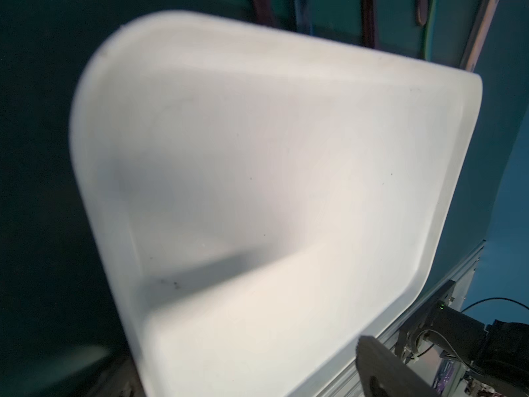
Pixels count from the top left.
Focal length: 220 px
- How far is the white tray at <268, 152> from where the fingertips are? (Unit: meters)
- 0.07 m.
